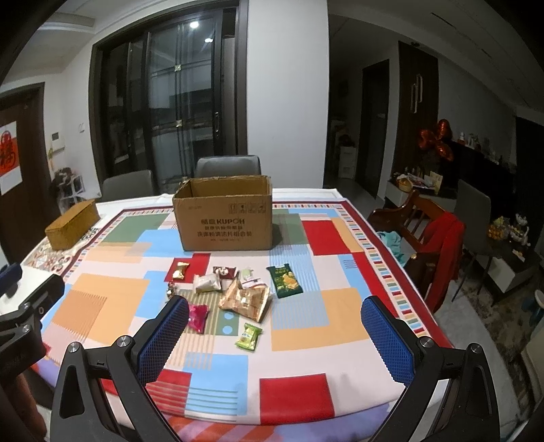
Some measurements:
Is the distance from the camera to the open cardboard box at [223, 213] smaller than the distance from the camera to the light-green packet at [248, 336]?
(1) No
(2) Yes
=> (1) No
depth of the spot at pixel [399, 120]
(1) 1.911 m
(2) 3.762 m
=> (1) 1.911 m
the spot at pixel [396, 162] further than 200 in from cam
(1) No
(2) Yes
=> (1) No
